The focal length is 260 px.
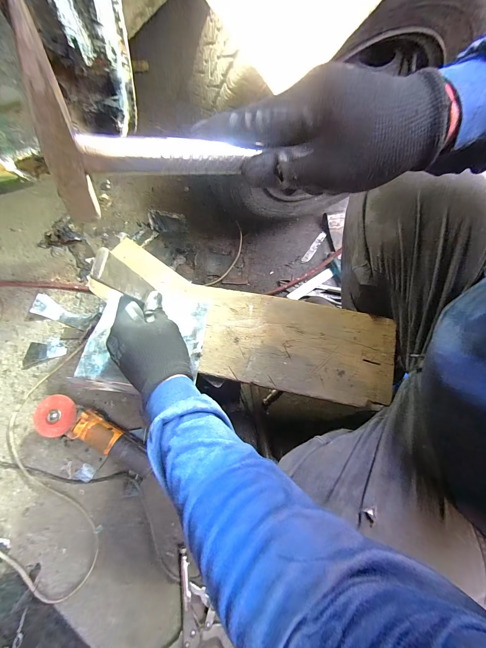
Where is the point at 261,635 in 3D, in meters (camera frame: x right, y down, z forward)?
(0.011, 0.178, 0.147)

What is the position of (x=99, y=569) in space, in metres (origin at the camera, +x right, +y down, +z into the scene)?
(-0.322, 0.551, 0.578)

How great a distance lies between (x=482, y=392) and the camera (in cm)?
22.1

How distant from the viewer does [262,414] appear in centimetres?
67.5

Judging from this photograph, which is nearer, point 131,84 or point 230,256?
point 131,84

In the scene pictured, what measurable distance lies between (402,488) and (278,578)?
0.608ft

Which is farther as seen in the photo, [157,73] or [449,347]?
[157,73]

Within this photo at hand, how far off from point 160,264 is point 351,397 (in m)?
0.41

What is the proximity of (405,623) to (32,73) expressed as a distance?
0.35 meters

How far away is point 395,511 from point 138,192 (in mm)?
976

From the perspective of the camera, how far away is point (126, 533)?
23.46 inches

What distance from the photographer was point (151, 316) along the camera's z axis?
0.34 metres

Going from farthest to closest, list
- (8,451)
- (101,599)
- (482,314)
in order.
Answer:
(8,451) → (101,599) → (482,314)

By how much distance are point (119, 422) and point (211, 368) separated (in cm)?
39.1

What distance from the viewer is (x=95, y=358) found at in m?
0.40

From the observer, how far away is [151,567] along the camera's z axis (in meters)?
0.58

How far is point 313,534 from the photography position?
0.19 m

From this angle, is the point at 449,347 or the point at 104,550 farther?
the point at 104,550

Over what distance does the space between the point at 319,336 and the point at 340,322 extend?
0.05m

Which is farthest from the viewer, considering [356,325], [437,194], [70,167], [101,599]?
[101,599]

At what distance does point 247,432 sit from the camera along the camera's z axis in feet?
2.16

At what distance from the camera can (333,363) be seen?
42.6 cm

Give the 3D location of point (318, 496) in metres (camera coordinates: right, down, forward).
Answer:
(0.079, 0.180, 0.269)
